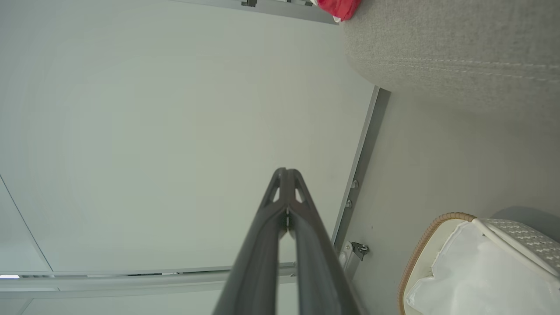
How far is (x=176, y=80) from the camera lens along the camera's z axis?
2.021 ft

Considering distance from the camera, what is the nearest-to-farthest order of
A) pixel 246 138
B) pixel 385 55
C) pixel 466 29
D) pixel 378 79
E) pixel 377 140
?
pixel 466 29 → pixel 385 55 → pixel 378 79 → pixel 246 138 → pixel 377 140

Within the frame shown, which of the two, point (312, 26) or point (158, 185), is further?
point (158, 185)

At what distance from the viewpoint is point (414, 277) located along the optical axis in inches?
16.95

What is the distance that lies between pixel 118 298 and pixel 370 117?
1.234 m

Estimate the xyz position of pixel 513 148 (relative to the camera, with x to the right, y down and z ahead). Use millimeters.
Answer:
(450, -48, 387)

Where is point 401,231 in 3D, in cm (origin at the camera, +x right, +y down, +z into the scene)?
(38.7, 18.4, 67.4)

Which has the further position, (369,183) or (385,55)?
(369,183)

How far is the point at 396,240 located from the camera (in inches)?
27.21

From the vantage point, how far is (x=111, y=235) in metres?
0.830

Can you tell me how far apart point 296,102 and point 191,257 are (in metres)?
0.786

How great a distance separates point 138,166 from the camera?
28.07 inches

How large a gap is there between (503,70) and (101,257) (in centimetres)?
124.8

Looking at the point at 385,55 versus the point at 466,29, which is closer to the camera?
the point at 466,29

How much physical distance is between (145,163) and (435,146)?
890mm

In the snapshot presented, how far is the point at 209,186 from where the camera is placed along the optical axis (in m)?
0.786

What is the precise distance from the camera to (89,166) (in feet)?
2.268

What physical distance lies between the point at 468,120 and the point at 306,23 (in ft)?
1.588

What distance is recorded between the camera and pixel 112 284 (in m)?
0.875

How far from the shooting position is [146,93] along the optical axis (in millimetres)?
618

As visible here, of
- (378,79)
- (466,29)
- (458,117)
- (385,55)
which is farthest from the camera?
(458,117)

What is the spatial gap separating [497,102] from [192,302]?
1102 millimetres

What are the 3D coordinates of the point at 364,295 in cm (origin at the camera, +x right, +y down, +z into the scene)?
(33.5, 48.6, 83.5)
